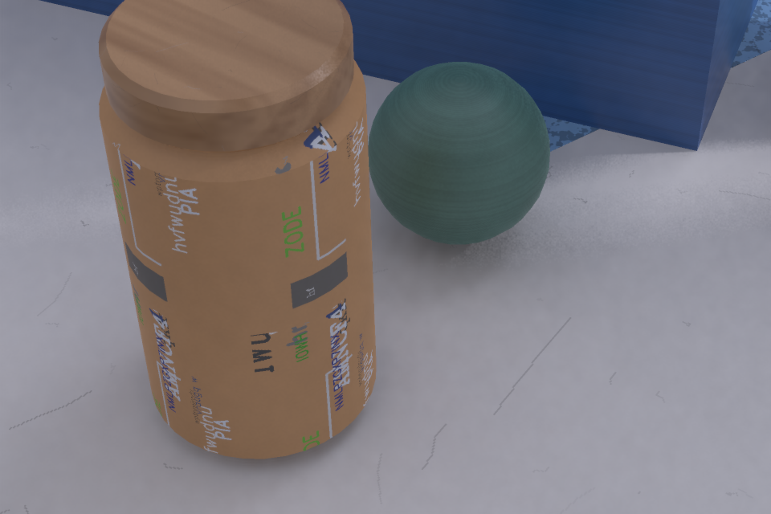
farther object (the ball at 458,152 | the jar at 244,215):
The ball
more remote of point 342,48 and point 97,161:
Point 97,161
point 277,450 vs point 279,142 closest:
Point 279,142
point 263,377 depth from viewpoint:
40 centimeters
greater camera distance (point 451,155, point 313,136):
Point 451,155
